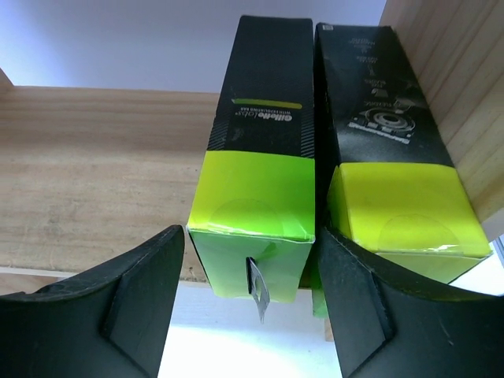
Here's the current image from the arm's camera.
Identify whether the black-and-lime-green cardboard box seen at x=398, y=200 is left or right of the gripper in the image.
right
